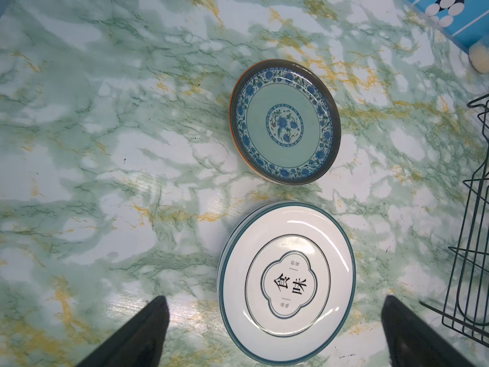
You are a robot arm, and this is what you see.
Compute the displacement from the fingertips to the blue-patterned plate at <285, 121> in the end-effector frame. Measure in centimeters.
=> 1.9 centimetres to the right; 2.7 centimetres up; 23.0 centimetres forward
